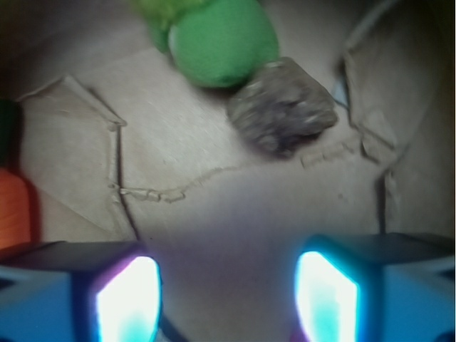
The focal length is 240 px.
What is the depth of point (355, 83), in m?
0.09
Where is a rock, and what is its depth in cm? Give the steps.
Pixel: (282, 107)
Edges: (251, 80), (307, 136)
Apparent size = √((307 - 251)² + (136 - 80)²) = 79 px
Real size ≈ 2.7 cm
Distance = focal length × real size / apparent size = 240 × 2.7 / 79 = 8.2 cm
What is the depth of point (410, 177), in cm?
9.2
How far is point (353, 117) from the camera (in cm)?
9.3
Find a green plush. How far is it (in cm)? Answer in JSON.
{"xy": [219, 40], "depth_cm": 7.4}
